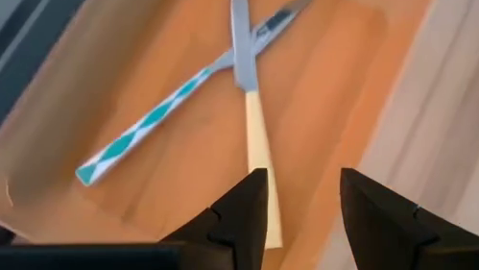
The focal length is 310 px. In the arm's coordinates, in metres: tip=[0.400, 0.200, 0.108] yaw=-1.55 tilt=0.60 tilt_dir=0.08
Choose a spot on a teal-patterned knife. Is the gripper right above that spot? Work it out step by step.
Teal-patterned knife: pixel (100, 162)
Where the gripper would land: (298, 198)
Offset right in the picture ≈ -0.141 m
Offset up in the picture ≈ 0.024 m
Picture right, in the arm's axes = (cos(yaw), sin(yaw)) = (cos(-1.55), sin(-1.55)) = (0.021, -1.000)
Picture up, in the arm's axes = (-sin(yaw), cos(yaw)) = (1.000, 0.021)
Move = offset right × picture right + offset up × picture up = -0.141 × (0.021, -1.000) + 0.024 × (1.000, 0.021) = (0.021, 0.142) m
Target = tip + move = (0.400, 0.200) + (0.021, 0.142) = (0.421, 0.342) m
Length of the move = √(0.021² + 0.142²) = 0.144 m
Lined up (within 0.02 m)? 0.144 ≥ 0.02, so no
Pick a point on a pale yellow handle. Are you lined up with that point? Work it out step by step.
Pale yellow handle: pixel (258, 150)
Where the gripper would land: (298, 198)
Offset right in the picture ≈ -0.028 m
Offset up in the picture ≈ 0.034 m
Picture right, in the arm's axes = (cos(yaw), sin(yaw)) = (cos(-1.55), sin(-1.55)) = (0.021, -1.000)
Picture up, in the arm's axes = (-sin(yaw), cos(yaw)) = (1.000, 0.021)
Move = offset right × picture right + offset up × picture up = -0.028 × (0.021, -1.000) + 0.034 × (1.000, 0.021) = (0.033, 0.029) m
Target = tip + move = (0.400, 0.200) + (0.033, 0.029) = (0.433, 0.229) m
Length of the move = √(0.033² + 0.029²) = 0.044 m
Lined up (within 0.02 m)? 0.044 ≥ 0.02, so no
